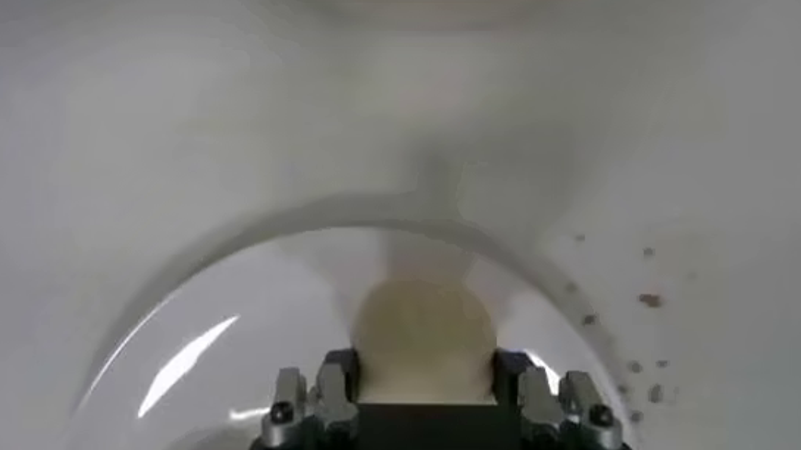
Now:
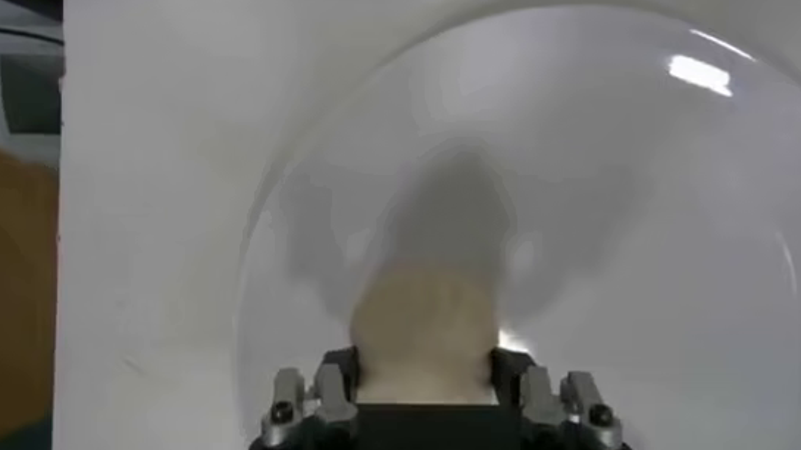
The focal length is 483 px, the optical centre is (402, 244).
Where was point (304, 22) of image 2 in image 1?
[103, 247]
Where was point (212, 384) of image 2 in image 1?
out of view
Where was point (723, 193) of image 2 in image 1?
hidden
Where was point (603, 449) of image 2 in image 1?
on the gripper
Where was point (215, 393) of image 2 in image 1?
out of view
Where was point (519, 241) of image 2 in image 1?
hidden
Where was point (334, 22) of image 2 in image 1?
[128, 246]
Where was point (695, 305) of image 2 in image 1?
hidden
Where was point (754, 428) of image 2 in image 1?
out of view
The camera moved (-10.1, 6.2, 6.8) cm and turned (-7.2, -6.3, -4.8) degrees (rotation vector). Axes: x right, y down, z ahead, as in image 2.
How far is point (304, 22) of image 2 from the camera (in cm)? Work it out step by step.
Match in image 1: (103, 247)
Lens distortion: small
Corrected for the turn = (103, 247) rotated by (7.2, 6.3, 4.8) degrees = (173, 166)
Disparity in y = 166 − 22 = 144 px
Pixels from centre = 166 − 244 = -78 px
Depth = (focal length × move down − pixels from centre × move ahead) ÷ disparity = (483 × 6.2 − (-78) × 6.8) ÷ 144 = (2994.6 − (-530.4)) ÷ 144 = 3525 ÷ 144 = 24.5 cm
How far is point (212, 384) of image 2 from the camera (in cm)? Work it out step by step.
Match in image 1: out of view, so can't triangulate
Depth ≈ 25.4 cm
